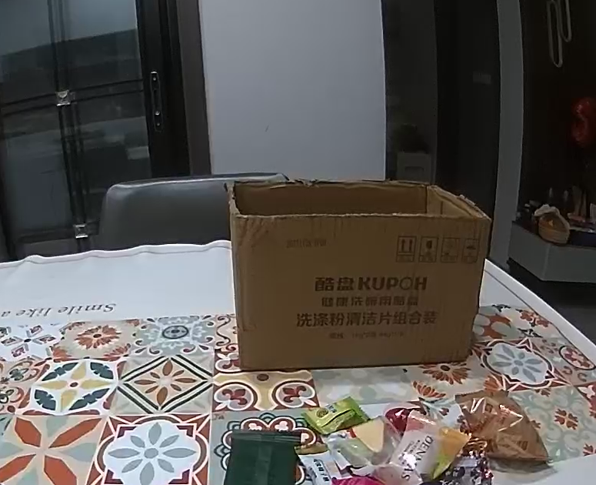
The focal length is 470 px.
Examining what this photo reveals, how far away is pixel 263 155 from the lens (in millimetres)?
1542

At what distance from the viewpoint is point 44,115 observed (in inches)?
58.43

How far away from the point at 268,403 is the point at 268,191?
0.768ft

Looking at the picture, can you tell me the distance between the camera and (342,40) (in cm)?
146.9

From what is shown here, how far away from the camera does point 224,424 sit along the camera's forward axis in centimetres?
34.8

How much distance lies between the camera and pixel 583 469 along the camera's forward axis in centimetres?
29.9

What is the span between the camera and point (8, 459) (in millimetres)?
285

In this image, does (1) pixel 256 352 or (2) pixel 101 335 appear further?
(2) pixel 101 335

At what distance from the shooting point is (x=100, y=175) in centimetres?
158.1

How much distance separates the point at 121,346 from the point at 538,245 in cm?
232.9

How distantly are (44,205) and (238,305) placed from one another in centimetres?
148.1

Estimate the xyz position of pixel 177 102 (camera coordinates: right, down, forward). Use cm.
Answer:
(-38.2, -48.6, 151.6)

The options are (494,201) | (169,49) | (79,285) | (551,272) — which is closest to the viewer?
(79,285)

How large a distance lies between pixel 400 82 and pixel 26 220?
10.417 feet

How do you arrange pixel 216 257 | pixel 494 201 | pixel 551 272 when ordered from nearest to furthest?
pixel 216 257
pixel 551 272
pixel 494 201

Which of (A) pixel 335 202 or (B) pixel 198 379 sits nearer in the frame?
(B) pixel 198 379

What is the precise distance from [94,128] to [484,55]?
2.46 meters

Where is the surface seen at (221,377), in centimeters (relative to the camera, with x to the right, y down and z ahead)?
(-6.9, 12.3, 41.4)

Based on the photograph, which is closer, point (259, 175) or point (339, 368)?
point (339, 368)

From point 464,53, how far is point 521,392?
3245 mm

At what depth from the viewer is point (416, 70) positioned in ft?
11.94

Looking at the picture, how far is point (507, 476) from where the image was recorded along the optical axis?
0.30 m

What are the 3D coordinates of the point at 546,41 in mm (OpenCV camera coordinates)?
(1411, -1185, 2222)
